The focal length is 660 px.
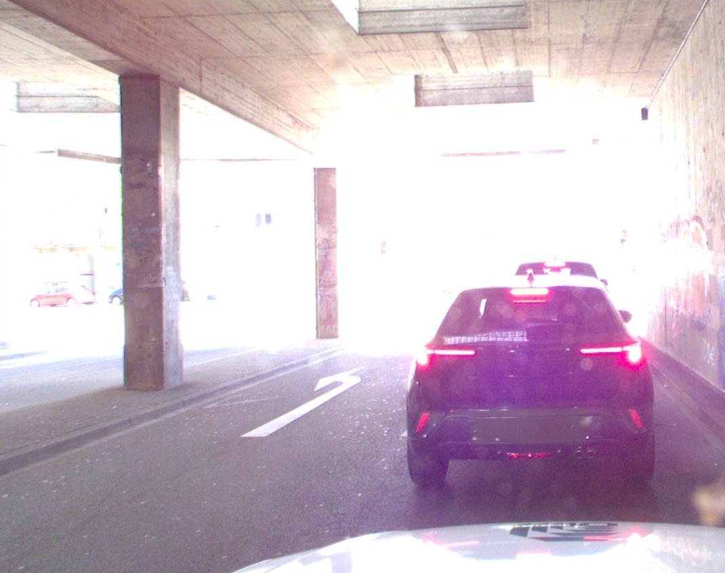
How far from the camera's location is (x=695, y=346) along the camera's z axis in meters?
8.56

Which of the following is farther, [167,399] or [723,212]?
[167,399]

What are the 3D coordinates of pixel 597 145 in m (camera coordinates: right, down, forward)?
(5.87, -3.48, 15.52)

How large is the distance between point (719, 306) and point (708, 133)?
224 centimetres

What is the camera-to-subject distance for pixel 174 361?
988 cm

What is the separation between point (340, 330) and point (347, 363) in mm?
4207

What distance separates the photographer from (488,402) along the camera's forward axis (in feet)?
14.1

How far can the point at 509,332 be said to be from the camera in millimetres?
4364

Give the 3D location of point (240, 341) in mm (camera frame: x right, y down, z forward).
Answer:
(-2707, 1346, 18081)

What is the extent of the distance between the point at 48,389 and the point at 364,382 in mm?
4478

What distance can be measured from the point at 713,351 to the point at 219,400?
20.4ft

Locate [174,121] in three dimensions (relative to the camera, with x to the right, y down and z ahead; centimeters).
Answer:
(-232, -220, 993)

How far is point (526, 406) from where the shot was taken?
13.9 ft

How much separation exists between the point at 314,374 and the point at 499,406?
275 inches

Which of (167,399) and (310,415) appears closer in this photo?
(310,415)

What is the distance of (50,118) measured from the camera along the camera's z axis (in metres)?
15.6

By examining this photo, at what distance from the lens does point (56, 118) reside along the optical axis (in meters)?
15.5

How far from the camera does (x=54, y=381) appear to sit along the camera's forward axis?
12.0 meters

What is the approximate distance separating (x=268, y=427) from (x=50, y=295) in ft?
161

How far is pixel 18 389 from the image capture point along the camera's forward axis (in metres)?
11.4
